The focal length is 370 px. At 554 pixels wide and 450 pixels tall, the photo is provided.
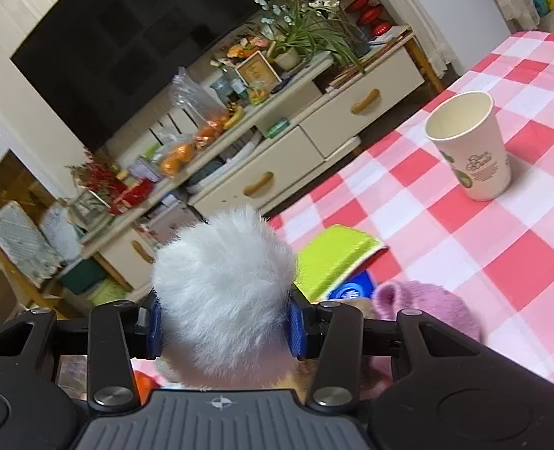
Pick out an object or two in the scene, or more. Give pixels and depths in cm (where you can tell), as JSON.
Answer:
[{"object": "white fluffy pom-pom", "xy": [224, 286], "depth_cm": 11.3}, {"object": "paper cup", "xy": [473, 147], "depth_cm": 26.3}, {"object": "pink knit", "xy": [428, 309]}]

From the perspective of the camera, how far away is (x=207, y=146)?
131.8 centimetres

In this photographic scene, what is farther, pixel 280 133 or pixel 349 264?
pixel 280 133

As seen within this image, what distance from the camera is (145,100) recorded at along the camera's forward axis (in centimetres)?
141.9

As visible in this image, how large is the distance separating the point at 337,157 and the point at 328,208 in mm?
908

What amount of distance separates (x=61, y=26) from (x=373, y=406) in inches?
67.34

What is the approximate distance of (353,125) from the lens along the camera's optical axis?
129.9 centimetres

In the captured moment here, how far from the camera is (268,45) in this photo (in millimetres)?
1359

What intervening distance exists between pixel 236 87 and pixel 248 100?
0.068m

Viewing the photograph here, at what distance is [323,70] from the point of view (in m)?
1.204

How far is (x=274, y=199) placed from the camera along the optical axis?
1386 mm

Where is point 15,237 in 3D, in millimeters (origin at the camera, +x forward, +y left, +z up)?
(1418, 1179, -77)

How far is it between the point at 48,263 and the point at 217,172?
0.957 meters

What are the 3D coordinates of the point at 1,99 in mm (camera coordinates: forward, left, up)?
(1371, 1307, 593)

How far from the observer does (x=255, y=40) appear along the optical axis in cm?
136.8

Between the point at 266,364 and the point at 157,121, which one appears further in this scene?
the point at 157,121

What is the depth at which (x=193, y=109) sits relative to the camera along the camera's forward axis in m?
1.316
